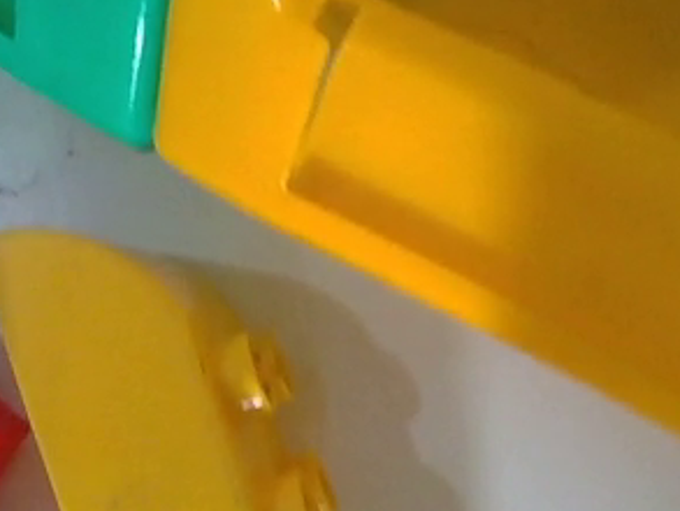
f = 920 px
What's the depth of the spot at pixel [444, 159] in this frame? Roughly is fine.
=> The spot at pixel [444, 159] sits about 8 centimeters away.
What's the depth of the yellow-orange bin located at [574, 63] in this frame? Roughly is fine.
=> The yellow-orange bin located at [574, 63] sits about 12 centimeters away.
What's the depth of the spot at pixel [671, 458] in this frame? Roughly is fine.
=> The spot at pixel [671, 458] sits about 12 centimeters away.
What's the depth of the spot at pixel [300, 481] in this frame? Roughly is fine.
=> The spot at pixel [300, 481] sits about 10 centimeters away.
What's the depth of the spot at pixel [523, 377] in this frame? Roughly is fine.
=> The spot at pixel [523, 377] sits about 12 centimeters away.
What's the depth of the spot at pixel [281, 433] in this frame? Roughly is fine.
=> The spot at pixel [281, 433] sits about 12 centimeters away.
